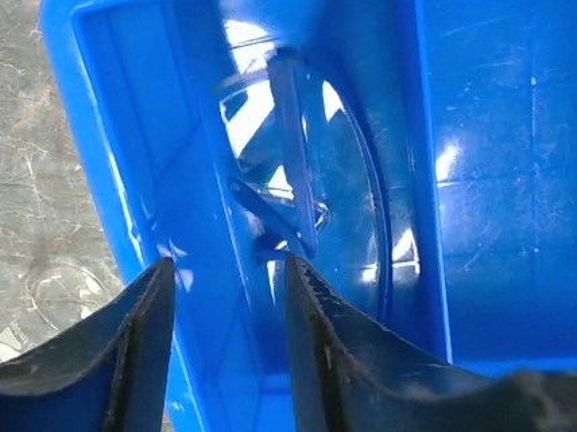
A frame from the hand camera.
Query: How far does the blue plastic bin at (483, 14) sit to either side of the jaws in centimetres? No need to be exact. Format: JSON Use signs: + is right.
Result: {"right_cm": 9}
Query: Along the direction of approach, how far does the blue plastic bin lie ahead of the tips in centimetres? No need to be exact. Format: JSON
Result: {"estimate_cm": 8}
